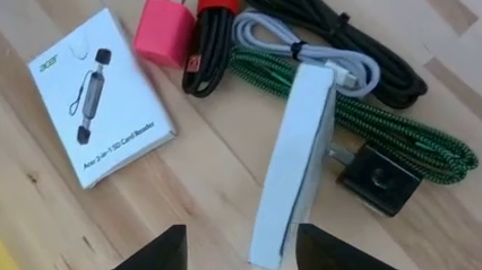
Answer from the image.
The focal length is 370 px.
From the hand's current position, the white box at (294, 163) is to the right.
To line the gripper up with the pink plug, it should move 46 mm left and 64 mm up.
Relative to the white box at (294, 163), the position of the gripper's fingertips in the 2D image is lower.
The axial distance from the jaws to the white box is 46 mm.
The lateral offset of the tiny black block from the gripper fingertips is 88 mm right.
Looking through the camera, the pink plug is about 257 mm away.
